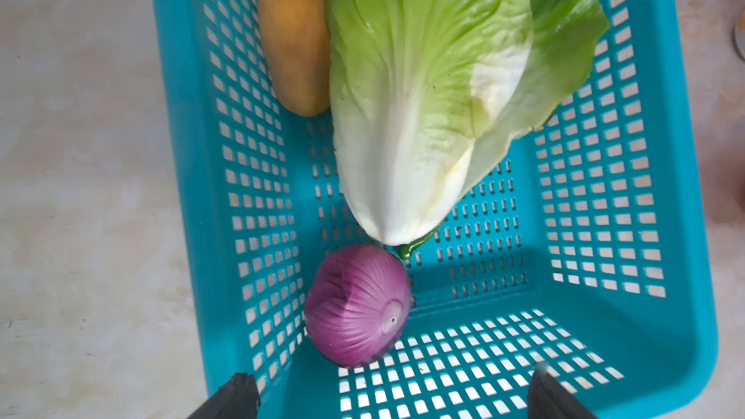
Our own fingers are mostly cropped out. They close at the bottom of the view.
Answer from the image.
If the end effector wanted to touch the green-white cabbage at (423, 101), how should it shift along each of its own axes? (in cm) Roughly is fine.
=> Right by 2 centimetres, up by 7 centimetres, forward by 10 centimetres.
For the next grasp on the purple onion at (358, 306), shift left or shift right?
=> Left.
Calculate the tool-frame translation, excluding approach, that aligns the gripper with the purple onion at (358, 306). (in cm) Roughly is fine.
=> Left by 2 centimetres, down by 4 centimetres.
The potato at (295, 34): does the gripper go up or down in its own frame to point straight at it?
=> Up.
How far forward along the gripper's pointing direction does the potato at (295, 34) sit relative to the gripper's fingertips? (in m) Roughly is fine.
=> 0.15 metres.
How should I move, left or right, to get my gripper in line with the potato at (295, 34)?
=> Left.
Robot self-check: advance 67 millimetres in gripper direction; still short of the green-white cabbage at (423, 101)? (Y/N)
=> Y.
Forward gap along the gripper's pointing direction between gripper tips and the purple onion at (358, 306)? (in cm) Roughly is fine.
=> 8 centimetres.
